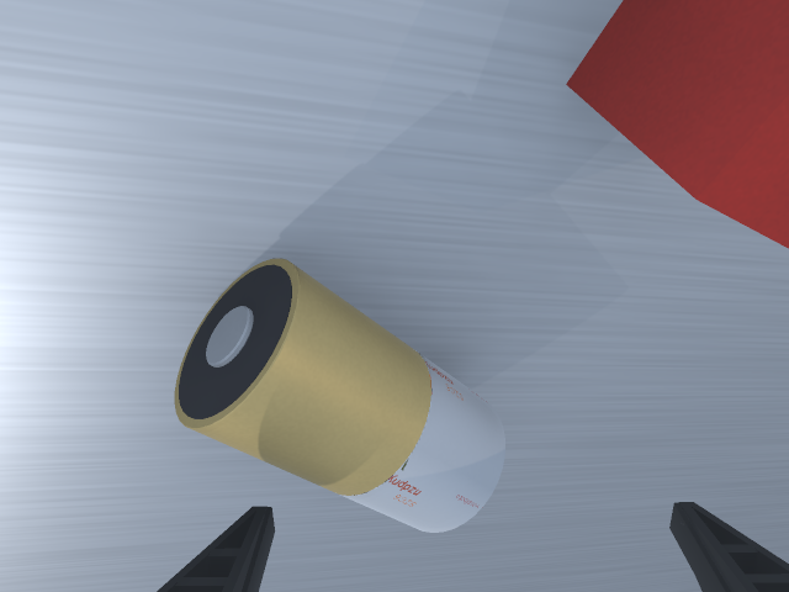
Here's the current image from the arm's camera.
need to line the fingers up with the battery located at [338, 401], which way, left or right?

Confirmed: left.

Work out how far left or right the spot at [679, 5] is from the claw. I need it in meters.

Roughly 0.03 metres right.

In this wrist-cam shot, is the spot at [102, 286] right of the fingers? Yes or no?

No.

